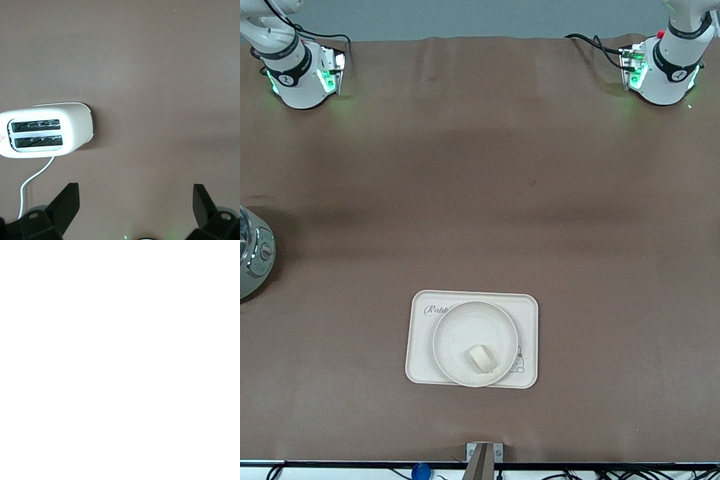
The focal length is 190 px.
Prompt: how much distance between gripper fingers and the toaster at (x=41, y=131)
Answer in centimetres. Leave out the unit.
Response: 44.1

